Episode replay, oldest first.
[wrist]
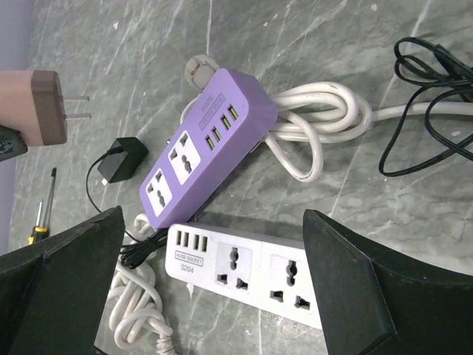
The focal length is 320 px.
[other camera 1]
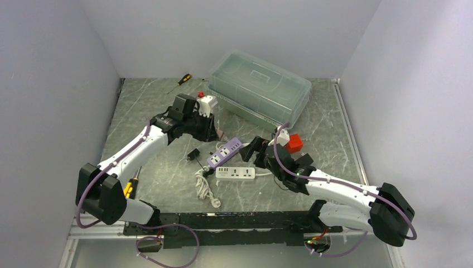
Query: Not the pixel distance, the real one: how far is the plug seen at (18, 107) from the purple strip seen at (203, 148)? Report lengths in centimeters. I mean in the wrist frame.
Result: ~12.1cm
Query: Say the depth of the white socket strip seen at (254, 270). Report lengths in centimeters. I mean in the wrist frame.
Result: ~23.9cm
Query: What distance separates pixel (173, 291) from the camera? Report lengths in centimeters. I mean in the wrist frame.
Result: ~32.8cm
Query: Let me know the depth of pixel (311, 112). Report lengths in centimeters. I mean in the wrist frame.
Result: ~25.0cm
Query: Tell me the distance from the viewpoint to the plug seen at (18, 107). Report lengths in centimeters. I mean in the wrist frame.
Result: ~17.5cm
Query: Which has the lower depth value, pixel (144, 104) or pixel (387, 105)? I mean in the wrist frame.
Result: Pixel (387, 105)
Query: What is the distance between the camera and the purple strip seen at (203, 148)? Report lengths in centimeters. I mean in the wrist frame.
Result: ~24.6cm
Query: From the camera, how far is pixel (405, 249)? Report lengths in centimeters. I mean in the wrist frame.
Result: ~20.8cm
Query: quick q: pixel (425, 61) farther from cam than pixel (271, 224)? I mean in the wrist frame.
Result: No
